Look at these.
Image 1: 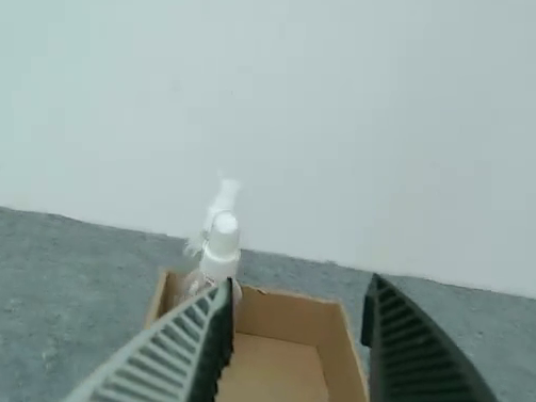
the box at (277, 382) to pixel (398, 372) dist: 33 cm.
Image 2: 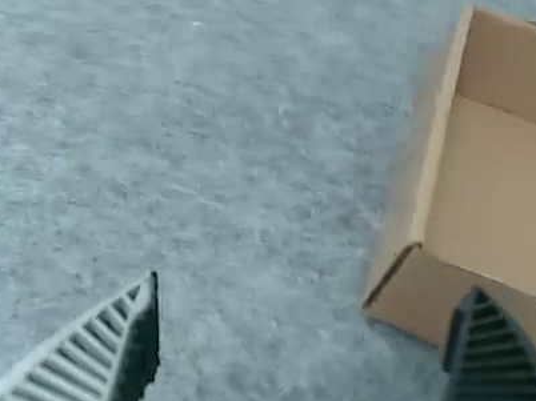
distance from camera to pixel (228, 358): 25 cm.
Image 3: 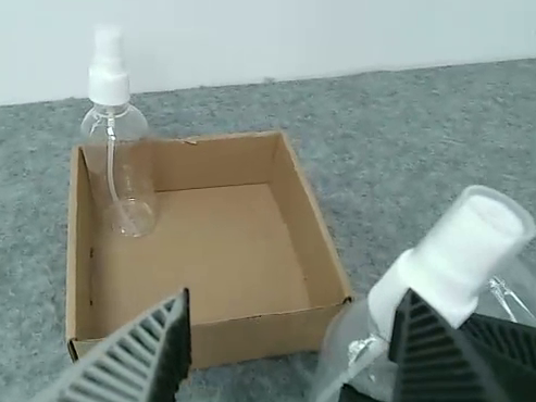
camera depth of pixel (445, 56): 66 cm.
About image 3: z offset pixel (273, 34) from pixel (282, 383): 25 cm.
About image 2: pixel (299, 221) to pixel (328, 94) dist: 11 cm.
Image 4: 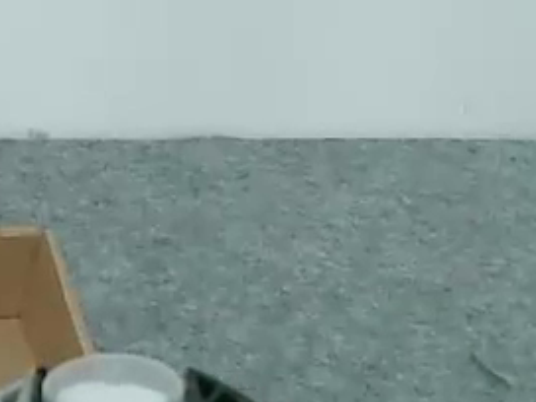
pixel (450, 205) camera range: 68 cm.
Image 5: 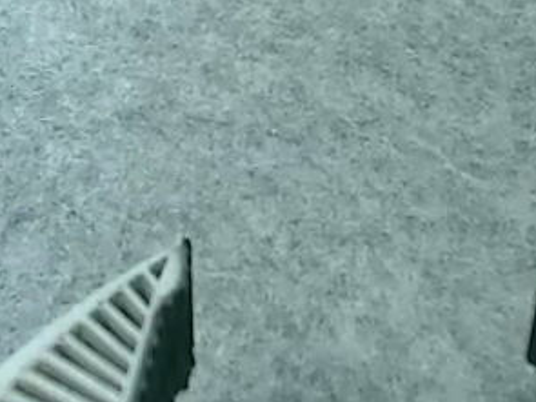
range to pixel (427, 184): 22 cm.
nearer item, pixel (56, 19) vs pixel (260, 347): Pixel (260, 347).
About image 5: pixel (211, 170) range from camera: 21 cm.
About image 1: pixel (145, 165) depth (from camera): 56 cm.
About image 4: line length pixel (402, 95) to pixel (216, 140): 16 cm.
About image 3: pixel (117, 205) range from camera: 39 cm.
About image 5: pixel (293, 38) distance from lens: 23 cm.
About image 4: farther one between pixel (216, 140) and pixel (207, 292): Pixel (216, 140).
